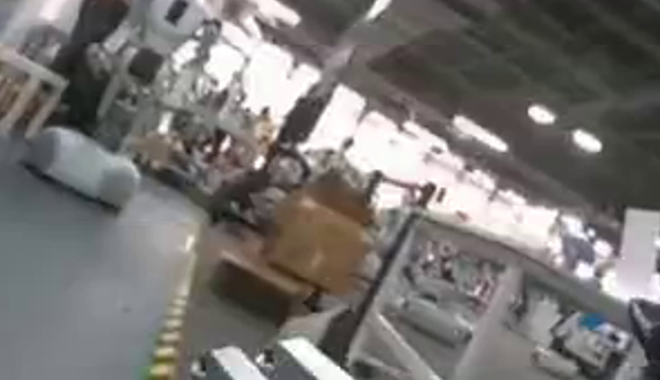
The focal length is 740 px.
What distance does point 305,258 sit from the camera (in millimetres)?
4008

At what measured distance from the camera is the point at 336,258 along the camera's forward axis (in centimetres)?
399.2

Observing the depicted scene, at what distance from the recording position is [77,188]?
4877 mm

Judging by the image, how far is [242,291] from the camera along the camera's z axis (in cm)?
404.8
